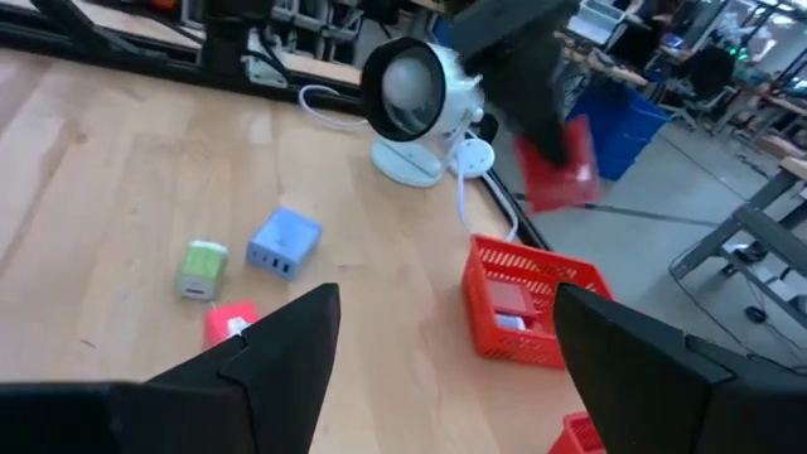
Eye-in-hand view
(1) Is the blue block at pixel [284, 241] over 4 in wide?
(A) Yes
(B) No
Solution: B
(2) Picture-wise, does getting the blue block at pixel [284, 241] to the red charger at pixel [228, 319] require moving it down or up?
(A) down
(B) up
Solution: A
